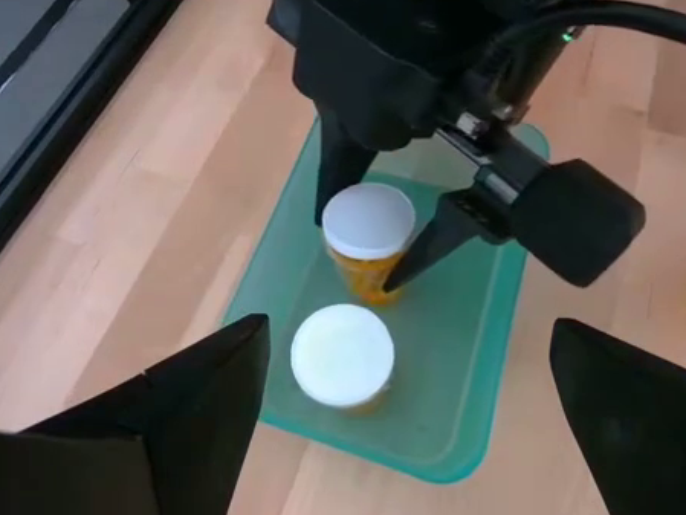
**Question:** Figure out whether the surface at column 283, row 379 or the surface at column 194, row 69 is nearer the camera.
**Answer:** The surface at column 283, row 379

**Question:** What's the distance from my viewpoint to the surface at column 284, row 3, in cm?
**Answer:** 19.5 centimeters

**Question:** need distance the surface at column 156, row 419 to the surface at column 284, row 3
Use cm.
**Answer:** 17.7 centimeters

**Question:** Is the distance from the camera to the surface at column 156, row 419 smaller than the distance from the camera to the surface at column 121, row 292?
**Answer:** Yes

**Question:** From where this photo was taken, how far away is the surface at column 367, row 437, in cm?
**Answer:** 26.5 centimeters

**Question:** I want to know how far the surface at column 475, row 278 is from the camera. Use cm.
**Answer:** 29.6 centimeters

